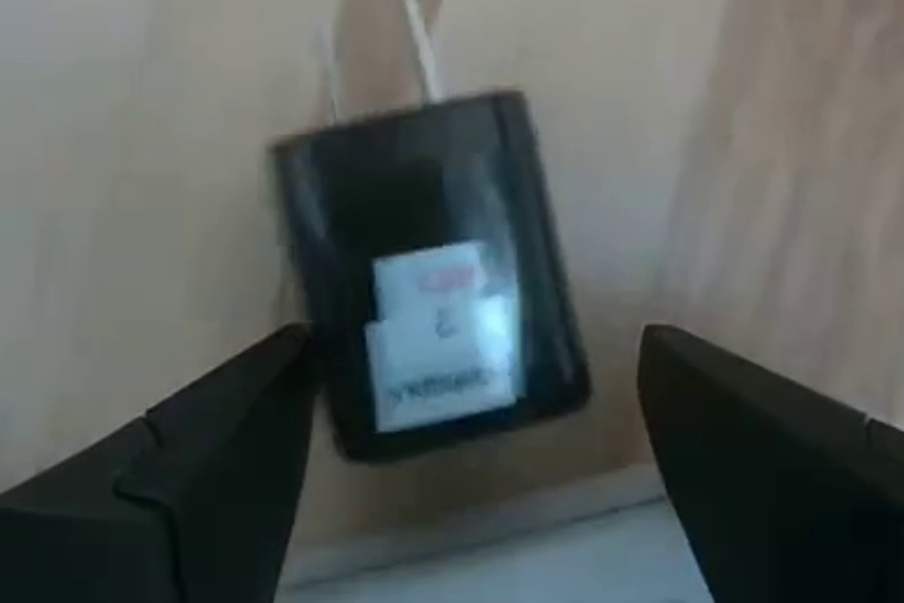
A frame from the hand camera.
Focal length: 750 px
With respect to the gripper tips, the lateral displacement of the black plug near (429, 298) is 0.3 inches to the left.
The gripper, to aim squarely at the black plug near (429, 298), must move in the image up.
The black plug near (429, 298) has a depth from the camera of 3.2 inches.
